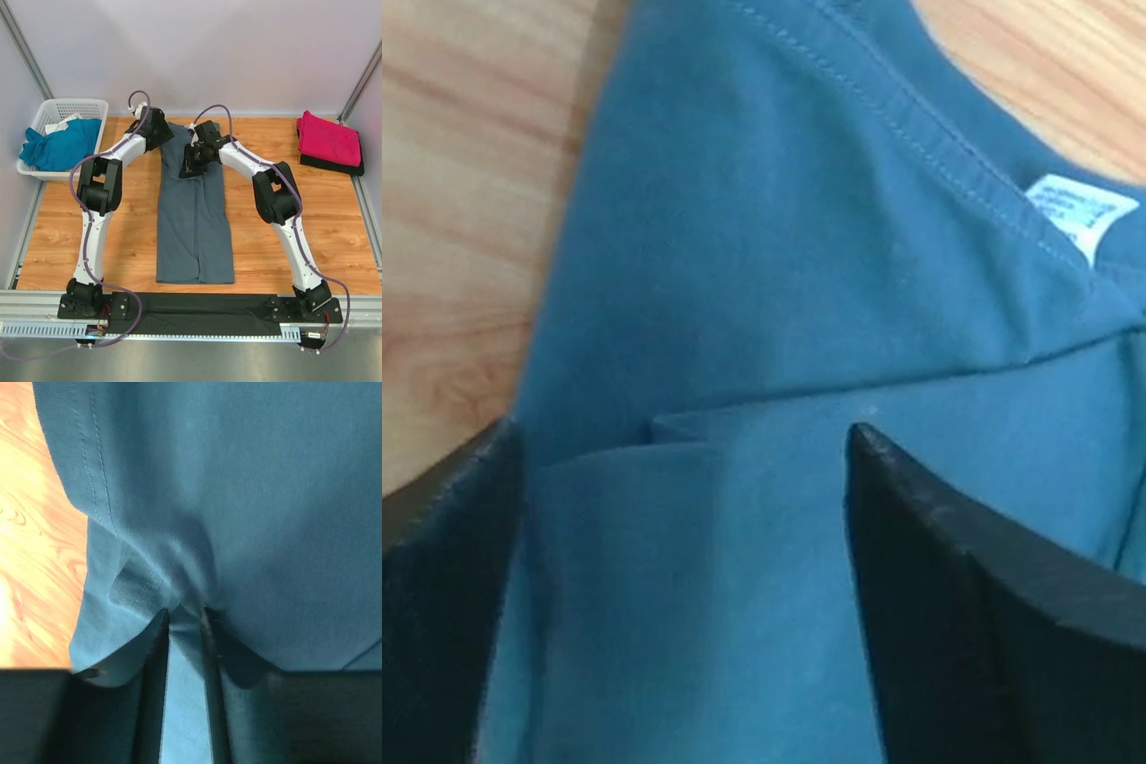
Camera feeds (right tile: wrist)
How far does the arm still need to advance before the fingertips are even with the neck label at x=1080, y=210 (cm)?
~6.6 centimeters.

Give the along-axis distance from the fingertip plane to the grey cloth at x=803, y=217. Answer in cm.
~4.3 centimeters.

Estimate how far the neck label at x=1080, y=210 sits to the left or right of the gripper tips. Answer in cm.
Right 9.0 centimeters.

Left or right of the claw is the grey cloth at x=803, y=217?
Right.

